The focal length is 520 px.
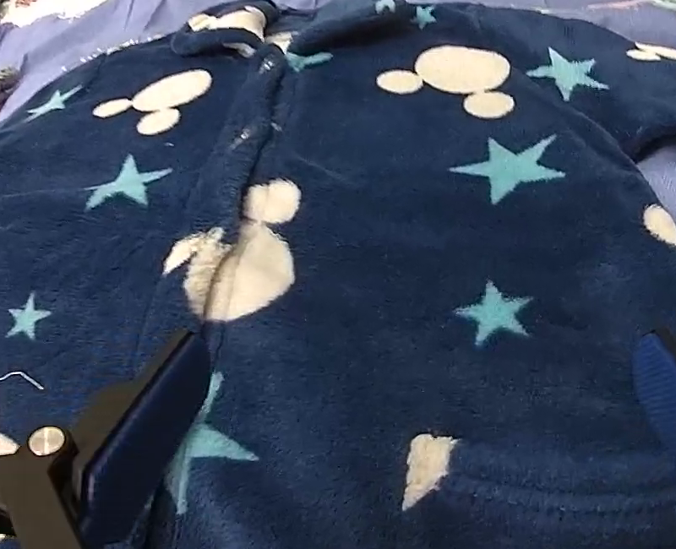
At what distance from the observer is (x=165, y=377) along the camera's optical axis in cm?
10.2

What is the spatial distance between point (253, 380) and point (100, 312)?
0.082 metres

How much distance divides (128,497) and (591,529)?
0.118 metres

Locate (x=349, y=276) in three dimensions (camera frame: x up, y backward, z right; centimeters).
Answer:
(-0.1, -21.0, 0.5)

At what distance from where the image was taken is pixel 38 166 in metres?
0.296

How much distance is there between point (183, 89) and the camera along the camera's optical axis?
0.345m

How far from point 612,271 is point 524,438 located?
0.079m

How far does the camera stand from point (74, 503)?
70mm

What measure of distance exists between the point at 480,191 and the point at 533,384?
10.9cm

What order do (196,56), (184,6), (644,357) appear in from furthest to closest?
(184,6) > (196,56) > (644,357)

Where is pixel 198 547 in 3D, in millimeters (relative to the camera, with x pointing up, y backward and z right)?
(-85, -141, -45)

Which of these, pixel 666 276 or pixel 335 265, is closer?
pixel 666 276

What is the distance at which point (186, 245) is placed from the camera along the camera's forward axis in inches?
9.04

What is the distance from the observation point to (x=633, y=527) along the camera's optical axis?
4.65 inches

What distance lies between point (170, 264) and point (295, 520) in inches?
4.90

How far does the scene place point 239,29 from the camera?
1.181 ft

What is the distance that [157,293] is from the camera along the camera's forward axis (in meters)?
0.211

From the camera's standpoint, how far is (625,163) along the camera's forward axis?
0.222m

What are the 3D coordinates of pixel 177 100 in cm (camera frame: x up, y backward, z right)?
(11.5, -33.3, -11.4)

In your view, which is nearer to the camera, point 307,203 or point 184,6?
point 307,203

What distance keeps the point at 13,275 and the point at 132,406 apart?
0.193 meters

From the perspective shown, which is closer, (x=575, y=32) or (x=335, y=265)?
(x=335, y=265)

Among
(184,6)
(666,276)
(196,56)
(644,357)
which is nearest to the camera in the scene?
(644,357)
